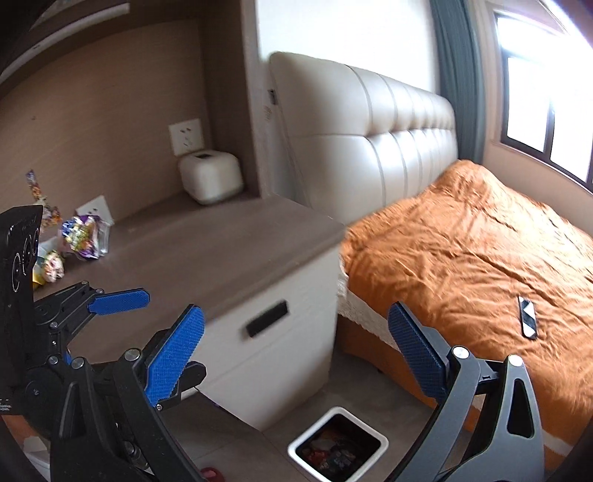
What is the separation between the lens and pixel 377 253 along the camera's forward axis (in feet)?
2.259

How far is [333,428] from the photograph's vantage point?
0.597 m

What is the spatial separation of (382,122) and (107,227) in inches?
34.55

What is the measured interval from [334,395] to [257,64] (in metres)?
1.084

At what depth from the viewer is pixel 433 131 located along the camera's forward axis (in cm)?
108.0

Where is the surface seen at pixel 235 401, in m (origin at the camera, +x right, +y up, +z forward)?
(-0.126, -0.330, 0.382)

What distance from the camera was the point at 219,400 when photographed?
1.117ft

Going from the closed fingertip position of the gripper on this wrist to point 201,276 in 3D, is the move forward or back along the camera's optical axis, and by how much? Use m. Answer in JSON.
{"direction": "forward", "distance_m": 0.147}

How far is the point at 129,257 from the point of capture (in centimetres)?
32.0

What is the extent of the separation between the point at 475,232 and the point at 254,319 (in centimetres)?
95.0

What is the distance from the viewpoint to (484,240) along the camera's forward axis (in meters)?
0.704

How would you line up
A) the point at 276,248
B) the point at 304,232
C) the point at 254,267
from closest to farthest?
the point at 254,267 < the point at 276,248 < the point at 304,232

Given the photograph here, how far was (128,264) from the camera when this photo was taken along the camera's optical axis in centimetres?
30.3

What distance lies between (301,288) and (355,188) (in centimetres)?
44.1

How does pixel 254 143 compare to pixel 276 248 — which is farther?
pixel 254 143

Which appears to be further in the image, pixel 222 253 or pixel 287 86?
pixel 287 86

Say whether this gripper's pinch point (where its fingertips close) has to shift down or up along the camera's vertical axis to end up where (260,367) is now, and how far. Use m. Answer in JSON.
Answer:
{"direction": "down", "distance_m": 0.195}

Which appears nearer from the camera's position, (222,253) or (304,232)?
(222,253)

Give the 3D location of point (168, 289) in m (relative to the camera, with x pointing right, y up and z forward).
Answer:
(-0.164, -0.059, 0.255)

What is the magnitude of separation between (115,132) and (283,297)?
0.532 meters

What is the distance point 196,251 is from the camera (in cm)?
32.1

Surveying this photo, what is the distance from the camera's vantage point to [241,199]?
1.524ft

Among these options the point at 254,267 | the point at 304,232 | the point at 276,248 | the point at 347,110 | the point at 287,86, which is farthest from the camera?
the point at 347,110

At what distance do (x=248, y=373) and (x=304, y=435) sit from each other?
1.006ft

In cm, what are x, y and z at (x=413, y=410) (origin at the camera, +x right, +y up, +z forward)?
(48.2, -68.4, 65.4)

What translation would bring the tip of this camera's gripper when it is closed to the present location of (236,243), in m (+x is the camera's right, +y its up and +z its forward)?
(-0.090, 0.038, 0.203)

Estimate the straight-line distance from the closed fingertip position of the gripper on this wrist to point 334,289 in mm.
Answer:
317
